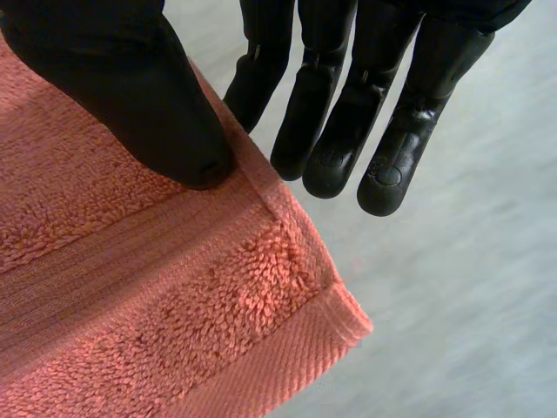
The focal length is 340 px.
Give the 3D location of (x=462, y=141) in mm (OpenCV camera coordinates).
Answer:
(275, -95, 501)

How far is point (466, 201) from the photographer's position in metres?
0.505

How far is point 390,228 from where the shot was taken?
0.513m

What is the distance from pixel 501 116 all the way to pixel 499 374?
39.2cm

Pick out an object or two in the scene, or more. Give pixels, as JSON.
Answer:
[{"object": "towel", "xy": [131, 305]}]

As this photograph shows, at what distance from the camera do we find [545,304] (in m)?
0.509

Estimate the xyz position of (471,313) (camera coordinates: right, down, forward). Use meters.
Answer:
(0.294, 0.162, 0.511)

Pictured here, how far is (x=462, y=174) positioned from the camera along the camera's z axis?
50.4 centimetres

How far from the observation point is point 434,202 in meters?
0.506

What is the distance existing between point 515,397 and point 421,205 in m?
0.334

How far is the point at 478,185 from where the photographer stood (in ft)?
1.670

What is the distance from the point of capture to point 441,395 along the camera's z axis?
52.6 cm

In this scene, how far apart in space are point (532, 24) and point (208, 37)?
489mm

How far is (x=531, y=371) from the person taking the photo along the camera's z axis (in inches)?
20.15

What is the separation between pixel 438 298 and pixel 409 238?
99 millimetres
